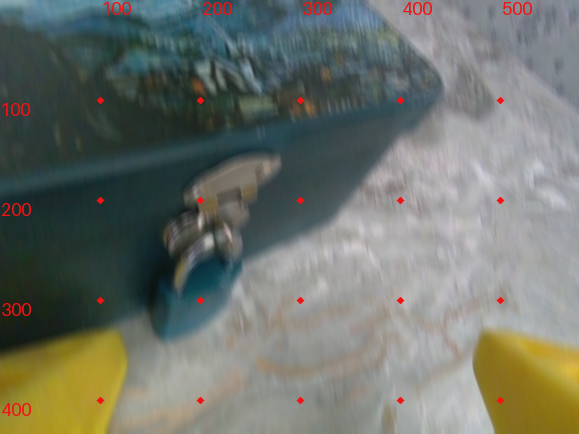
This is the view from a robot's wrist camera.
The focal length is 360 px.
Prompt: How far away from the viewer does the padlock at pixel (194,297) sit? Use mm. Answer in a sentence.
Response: The range from the camera to the padlock at pixel (194,297) is 94 mm.

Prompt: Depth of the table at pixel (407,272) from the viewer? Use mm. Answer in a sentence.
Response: Measured from the camera, the table at pixel (407,272) is 166 mm away.

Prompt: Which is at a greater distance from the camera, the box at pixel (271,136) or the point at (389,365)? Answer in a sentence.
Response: Out of the box at pixel (271,136) and the point at (389,365), the one further from the camera is the point at (389,365).

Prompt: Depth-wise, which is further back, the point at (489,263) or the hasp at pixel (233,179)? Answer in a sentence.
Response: Of the two, the point at (489,263) and the hasp at pixel (233,179), the farther is the point at (489,263).

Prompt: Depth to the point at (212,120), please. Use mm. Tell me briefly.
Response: The scene depth at the point at (212,120) is 65 mm.

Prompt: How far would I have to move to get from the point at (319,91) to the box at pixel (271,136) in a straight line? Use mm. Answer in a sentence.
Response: The distance separating the point at (319,91) and the box at pixel (271,136) is roughly 21 mm.

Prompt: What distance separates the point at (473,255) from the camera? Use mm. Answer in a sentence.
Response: Relative to the camera, the point at (473,255) sits at a depth of 191 mm.

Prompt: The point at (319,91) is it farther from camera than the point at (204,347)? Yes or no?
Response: No

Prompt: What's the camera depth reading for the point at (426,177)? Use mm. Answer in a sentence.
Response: The point at (426,177) lies at roughly 216 mm from the camera.

